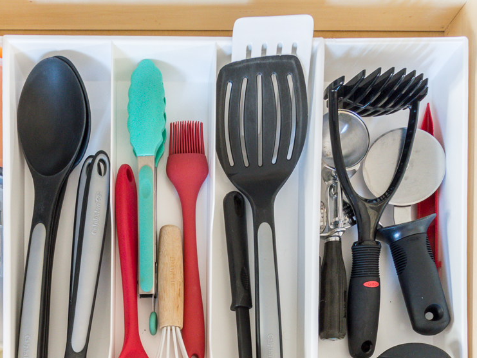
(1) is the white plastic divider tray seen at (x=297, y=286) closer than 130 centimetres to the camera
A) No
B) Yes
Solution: B) Yes
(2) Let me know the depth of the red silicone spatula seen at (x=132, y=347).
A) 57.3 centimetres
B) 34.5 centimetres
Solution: A) 57.3 centimetres
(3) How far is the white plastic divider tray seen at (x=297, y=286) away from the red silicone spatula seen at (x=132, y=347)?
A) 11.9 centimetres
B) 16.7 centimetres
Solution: B) 16.7 centimetres
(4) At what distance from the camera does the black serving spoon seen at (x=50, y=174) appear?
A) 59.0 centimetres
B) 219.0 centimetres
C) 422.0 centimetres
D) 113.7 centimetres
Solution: A) 59.0 centimetres
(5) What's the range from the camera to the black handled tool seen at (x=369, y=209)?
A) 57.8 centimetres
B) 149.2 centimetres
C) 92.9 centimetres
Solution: A) 57.8 centimetres
